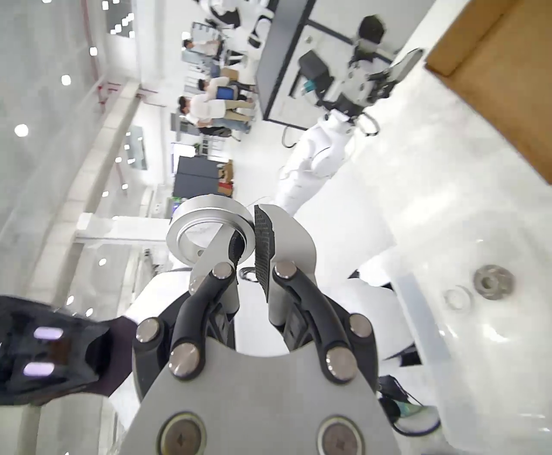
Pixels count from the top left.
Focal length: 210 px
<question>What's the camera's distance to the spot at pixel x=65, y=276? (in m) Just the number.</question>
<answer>3.38</answer>
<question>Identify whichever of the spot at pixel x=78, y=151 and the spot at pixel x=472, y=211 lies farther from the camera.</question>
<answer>spot at pixel x=78, y=151</answer>
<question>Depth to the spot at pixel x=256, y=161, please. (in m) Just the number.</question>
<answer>3.47</answer>
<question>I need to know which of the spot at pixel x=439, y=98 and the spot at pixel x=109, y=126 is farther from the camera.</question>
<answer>spot at pixel x=109, y=126</answer>
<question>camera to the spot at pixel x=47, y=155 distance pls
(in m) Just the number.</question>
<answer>3.35</answer>
